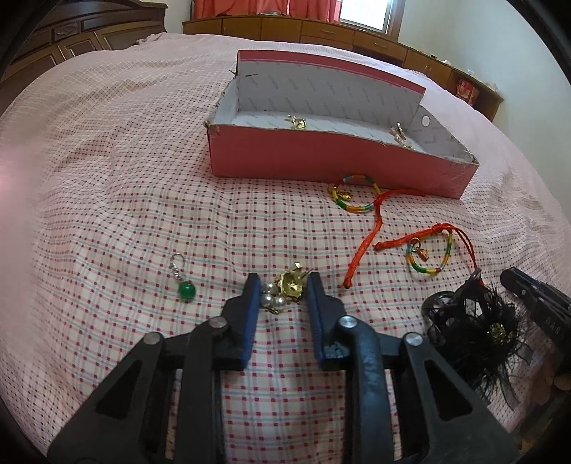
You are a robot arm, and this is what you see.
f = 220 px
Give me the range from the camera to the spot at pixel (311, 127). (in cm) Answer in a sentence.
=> In this image, the depth of the spot at pixel (311, 127) is roughly 25.2 cm.
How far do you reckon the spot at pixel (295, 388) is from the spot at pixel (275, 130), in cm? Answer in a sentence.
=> The 3D distance between the spot at pixel (295, 388) and the spot at pixel (275, 130) comes to 15.8 cm.
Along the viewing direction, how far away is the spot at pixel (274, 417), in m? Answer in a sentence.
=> The estimated depth of the spot at pixel (274, 417) from the camera is 0.077 m.
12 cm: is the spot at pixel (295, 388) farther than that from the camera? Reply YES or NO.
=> NO
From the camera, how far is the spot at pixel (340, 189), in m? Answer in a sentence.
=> In camera coordinates, the spot at pixel (340, 189) has a depth of 0.176 m.
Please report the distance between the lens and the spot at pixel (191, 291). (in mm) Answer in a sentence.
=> Relative to the camera, the spot at pixel (191, 291) sits at a depth of 113 mm.
